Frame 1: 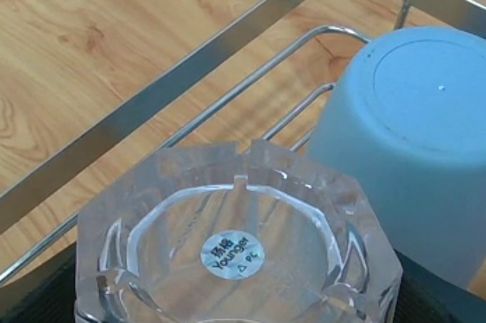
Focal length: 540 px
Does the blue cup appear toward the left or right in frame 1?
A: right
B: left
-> A
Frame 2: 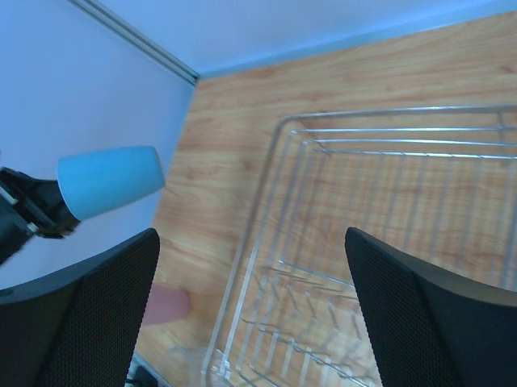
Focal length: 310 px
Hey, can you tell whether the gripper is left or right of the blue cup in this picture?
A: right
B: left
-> A
